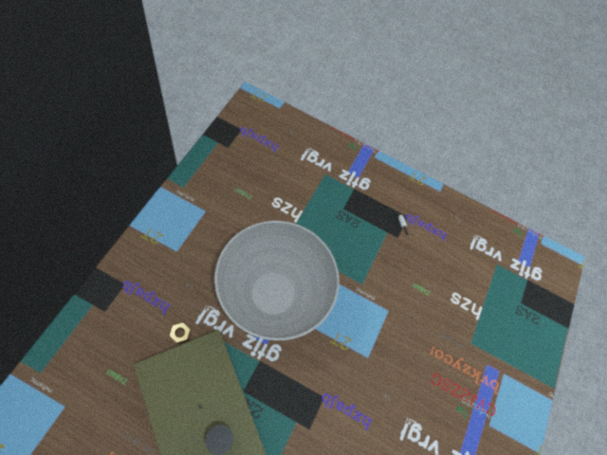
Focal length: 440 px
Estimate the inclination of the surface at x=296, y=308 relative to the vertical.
approx. 44 deg

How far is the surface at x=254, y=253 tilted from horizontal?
approx. 54 deg

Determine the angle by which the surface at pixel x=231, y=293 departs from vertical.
approx. 35 deg

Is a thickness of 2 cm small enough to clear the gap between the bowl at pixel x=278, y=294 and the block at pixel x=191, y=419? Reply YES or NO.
YES

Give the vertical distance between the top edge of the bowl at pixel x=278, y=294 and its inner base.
approx. 9 cm

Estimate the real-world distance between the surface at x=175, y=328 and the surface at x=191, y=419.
approx. 13 cm

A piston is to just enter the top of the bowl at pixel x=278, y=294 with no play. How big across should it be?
approx. 18 cm

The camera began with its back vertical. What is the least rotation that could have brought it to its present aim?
approx. 64 deg

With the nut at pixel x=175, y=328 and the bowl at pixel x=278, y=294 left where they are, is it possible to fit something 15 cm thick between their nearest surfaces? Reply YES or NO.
NO

